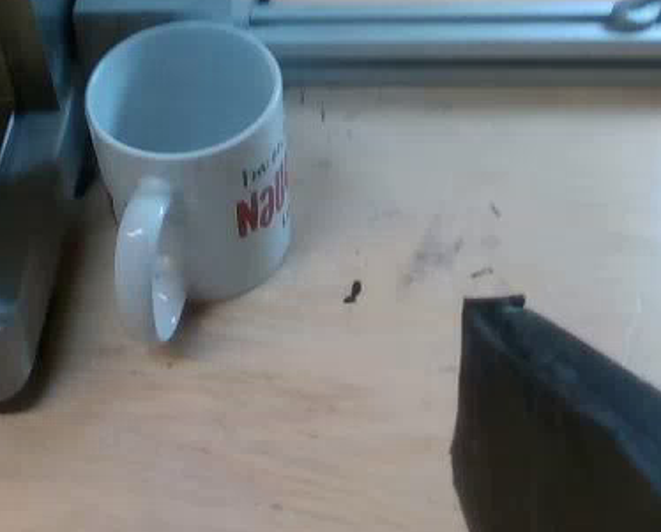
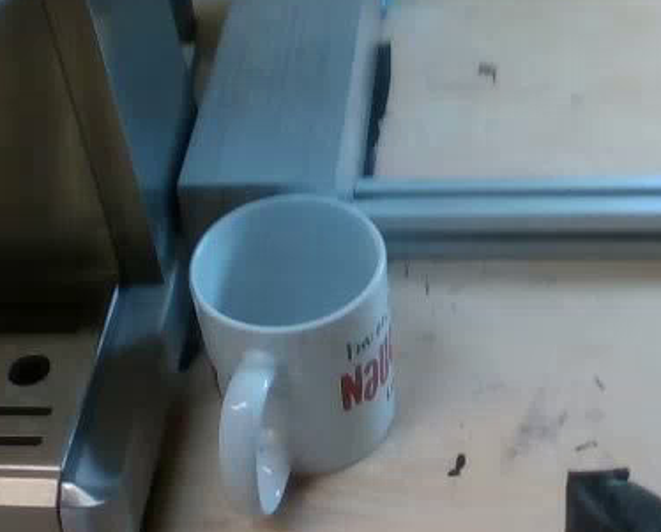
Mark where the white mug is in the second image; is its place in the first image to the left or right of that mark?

left

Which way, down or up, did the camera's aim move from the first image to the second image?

up

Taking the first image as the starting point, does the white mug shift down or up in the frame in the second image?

down

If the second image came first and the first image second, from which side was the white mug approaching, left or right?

right

